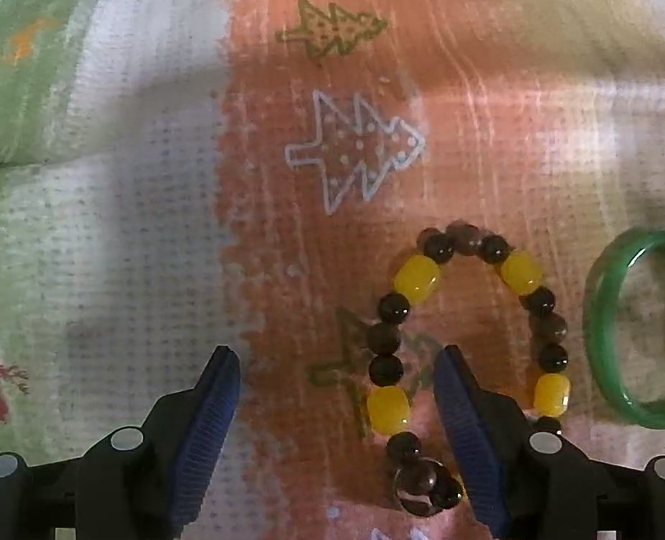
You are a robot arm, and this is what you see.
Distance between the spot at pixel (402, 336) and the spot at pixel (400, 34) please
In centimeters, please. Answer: 11.3 cm.
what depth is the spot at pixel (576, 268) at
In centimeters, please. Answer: 13.5 cm.
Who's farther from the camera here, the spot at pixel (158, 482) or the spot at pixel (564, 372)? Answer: The spot at pixel (564, 372).
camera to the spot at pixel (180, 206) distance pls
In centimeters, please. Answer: 13.0 cm.
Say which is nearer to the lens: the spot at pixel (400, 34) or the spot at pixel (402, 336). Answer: The spot at pixel (402, 336).
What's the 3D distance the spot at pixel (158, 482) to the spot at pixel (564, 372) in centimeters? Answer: 12.3 cm.
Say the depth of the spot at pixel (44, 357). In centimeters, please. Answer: 12.2 cm.
